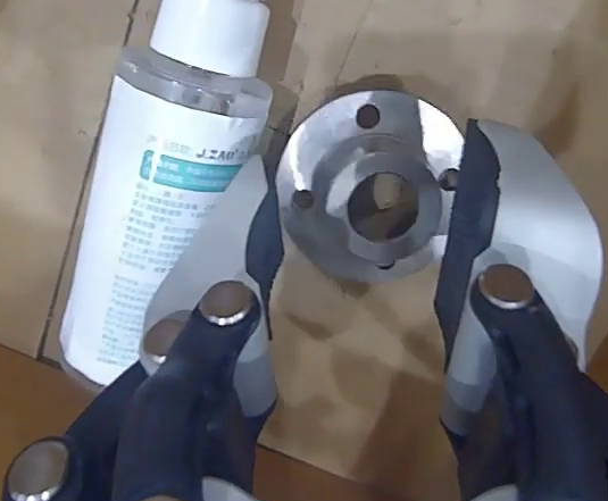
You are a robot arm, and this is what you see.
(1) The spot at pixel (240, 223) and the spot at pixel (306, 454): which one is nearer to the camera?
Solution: spot at pixel (240, 223)
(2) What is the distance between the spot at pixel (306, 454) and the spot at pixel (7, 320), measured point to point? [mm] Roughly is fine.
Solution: 114
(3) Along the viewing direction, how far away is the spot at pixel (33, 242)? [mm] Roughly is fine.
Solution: 190
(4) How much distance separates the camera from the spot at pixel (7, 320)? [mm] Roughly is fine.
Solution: 204
